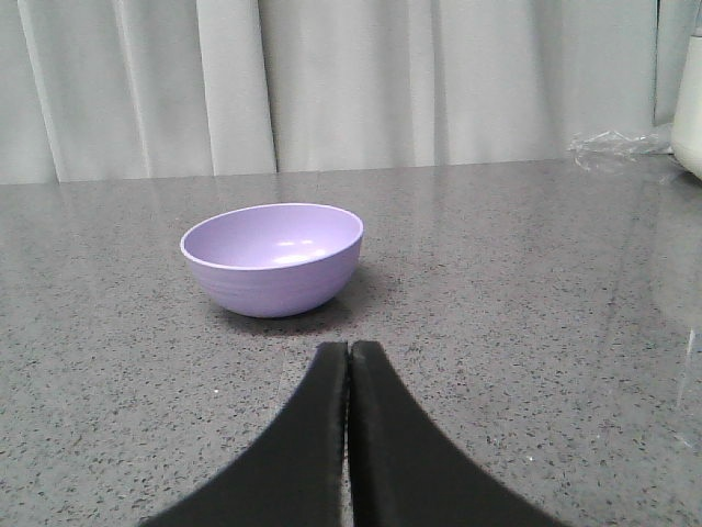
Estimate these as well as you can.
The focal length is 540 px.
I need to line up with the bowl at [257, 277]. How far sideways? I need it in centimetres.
left: 5.7 cm
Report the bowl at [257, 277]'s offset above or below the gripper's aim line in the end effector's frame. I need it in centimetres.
down: 7.2 cm
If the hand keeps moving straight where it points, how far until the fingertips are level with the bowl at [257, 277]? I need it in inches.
approximately 8.4 in
